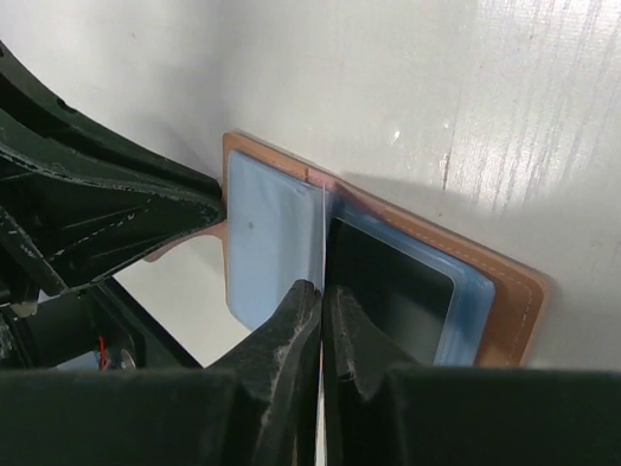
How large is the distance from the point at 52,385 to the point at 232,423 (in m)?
0.01

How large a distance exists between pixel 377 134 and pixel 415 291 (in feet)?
0.18

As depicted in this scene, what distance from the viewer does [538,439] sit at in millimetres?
29

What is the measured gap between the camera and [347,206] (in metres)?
0.17

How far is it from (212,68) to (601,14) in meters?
0.17

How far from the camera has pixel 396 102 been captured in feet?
0.49

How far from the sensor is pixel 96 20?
0.30 m

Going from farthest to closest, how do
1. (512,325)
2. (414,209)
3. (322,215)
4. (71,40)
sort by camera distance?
(71,40) > (322,215) > (414,209) > (512,325)

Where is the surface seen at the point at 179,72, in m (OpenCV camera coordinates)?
(-0.068, -0.083, 0.244)

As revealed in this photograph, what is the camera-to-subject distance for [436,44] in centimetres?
13.5

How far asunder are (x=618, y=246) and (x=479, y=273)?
0.125ft

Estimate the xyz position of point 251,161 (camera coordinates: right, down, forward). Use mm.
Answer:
(-25, -31, 205)

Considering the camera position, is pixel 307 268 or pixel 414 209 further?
pixel 307 268

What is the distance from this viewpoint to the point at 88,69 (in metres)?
0.33

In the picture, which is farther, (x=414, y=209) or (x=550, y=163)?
(x=414, y=209)

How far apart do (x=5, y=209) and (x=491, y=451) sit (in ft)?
0.66

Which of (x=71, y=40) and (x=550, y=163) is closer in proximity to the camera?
(x=550, y=163)

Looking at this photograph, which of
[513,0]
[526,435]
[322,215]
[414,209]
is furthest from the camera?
[322,215]

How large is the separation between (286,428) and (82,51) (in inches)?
14.16

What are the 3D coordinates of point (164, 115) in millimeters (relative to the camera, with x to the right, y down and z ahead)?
(-83, -67, 268)

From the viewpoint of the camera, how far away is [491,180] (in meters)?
0.13

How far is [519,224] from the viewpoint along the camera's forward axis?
5.13 inches

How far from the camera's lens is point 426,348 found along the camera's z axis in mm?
161
